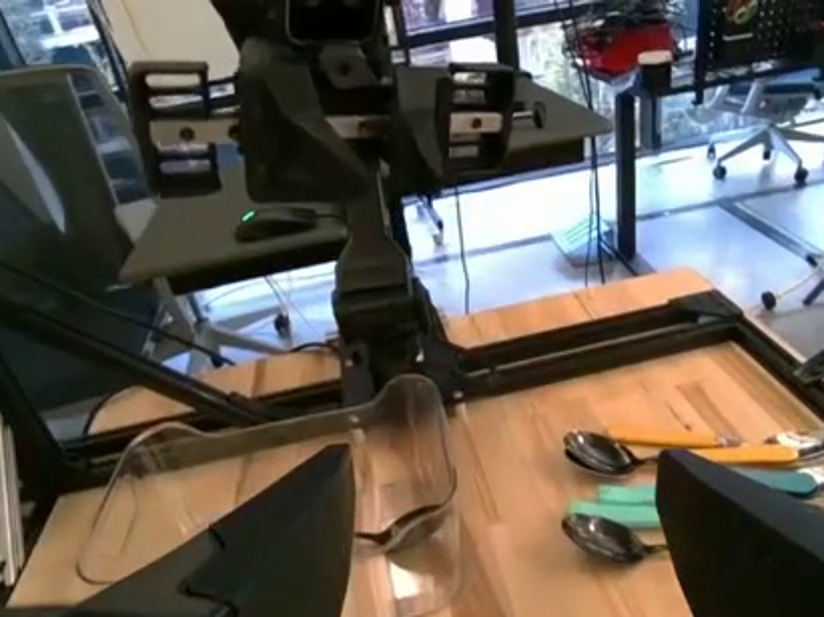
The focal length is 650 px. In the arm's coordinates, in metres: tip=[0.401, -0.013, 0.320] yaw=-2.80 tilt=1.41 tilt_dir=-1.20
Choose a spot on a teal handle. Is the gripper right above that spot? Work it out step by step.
Teal handle: at (638, 517)
Spot straight below the gripper: below the picture
Gap right in the picture: about 0.084 m
Gap up in the picture: about 0.296 m
Picture right, in the arm's axes = (cos(yaw), sin(yaw)) = (cos(-2.80), sin(-2.80)) = (-0.942, -0.335)
Picture up, in the arm's axes = (-sin(yaw), cos(yaw)) = (0.335, -0.942)
Move = gap right * picture right + gap up * picture up = 0.084 * (-0.942, -0.335) + 0.296 * (0.335, -0.942) = (0.020, -0.307) m
New position = tip + move = (0.401, -0.013) + (0.020, -0.307) = (0.421, -0.320) m
Distance to move = sqrt(0.020^2 + (-0.307)^2) = 0.308 m
Lined up (within 0.02 m)? 0.308 >= 0.02, so no
